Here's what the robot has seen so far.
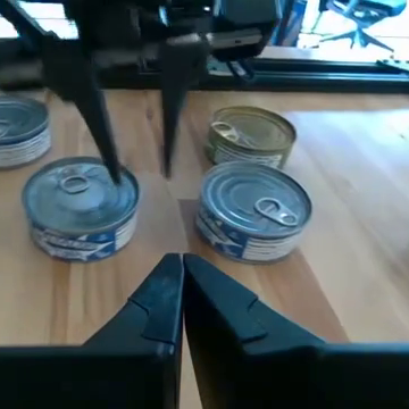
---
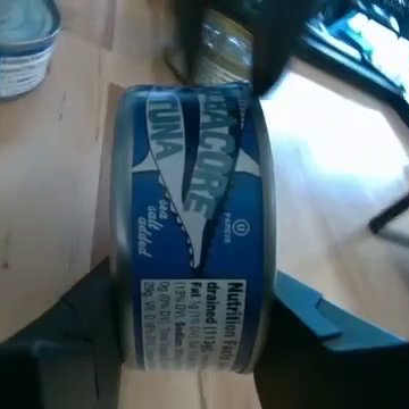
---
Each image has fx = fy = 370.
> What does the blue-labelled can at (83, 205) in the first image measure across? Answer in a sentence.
That'd be about 0.077 m.
